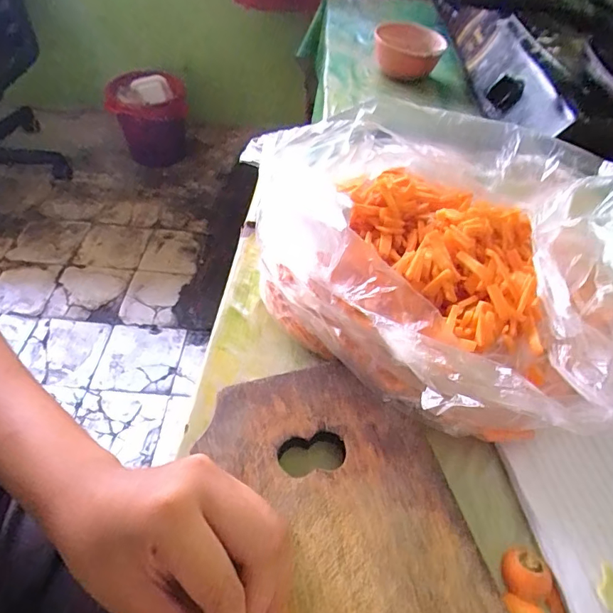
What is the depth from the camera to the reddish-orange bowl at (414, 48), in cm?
85.3
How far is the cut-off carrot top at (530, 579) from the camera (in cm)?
24.2
